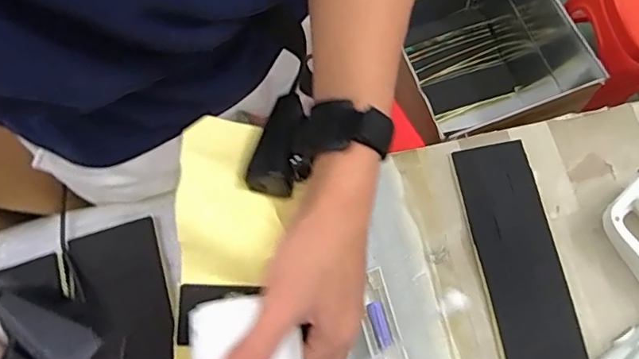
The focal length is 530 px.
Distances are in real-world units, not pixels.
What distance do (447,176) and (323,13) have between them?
1.217 ft

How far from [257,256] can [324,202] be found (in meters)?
0.082

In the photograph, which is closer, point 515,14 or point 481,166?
point 481,166

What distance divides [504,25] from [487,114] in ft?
0.827

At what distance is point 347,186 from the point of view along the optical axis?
1.079ft

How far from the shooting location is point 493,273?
0.622 meters

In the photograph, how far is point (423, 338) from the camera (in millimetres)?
604

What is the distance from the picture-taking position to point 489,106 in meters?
1.428

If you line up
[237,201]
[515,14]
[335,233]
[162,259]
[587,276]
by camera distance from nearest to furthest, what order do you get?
[335,233] → [237,201] → [587,276] → [162,259] → [515,14]

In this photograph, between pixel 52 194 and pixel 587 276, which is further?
pixel 52 194

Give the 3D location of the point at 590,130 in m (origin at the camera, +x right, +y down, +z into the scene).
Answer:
(0.367, -0.065, 0.675)

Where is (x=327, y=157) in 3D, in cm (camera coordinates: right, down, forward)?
(0.6, -1.4, 34.4)

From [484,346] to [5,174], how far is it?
57.0cm

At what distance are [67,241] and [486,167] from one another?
1.665 ft

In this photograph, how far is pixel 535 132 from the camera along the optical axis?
0.677 metres

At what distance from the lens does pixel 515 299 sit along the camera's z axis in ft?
1.994

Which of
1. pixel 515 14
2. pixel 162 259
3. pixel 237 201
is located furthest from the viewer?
pixel 515 14

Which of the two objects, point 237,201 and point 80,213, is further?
point 80,213

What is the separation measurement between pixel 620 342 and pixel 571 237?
130mm

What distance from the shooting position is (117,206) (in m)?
0.683

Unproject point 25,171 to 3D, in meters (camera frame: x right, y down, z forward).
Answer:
(-0.330, -0.011, 0.673)

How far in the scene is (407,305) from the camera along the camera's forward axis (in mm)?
619

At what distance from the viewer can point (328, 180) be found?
331 millimetres
